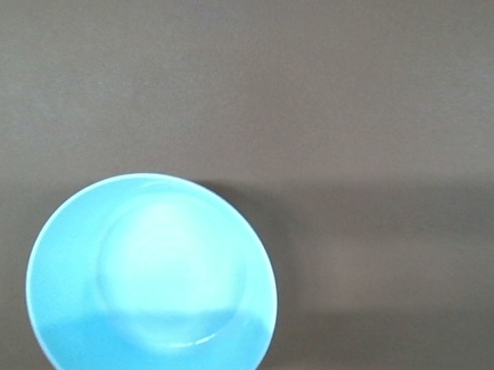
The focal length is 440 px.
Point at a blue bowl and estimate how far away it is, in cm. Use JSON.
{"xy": [150, 282], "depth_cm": 24.7}
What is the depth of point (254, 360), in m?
0.21
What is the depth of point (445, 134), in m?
0.23
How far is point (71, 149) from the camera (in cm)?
24.0
